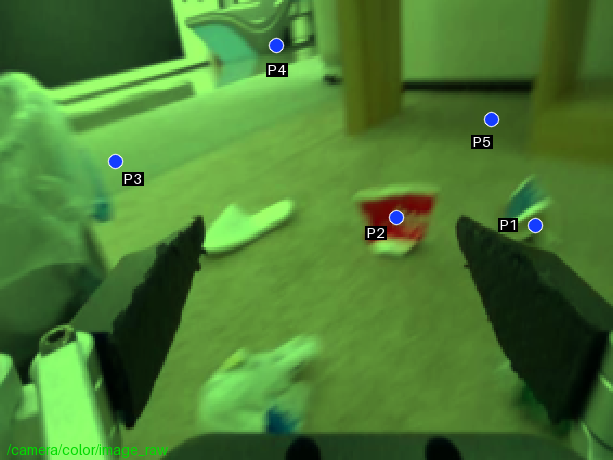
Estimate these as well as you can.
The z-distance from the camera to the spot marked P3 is 1.729 m.
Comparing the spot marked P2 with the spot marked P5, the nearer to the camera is the spot marked P2.
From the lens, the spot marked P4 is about 5.945 m away.
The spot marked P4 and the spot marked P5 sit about 5.479 m from each other.
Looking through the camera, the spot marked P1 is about 0.579 m away.
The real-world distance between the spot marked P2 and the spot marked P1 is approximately 0.256 m.
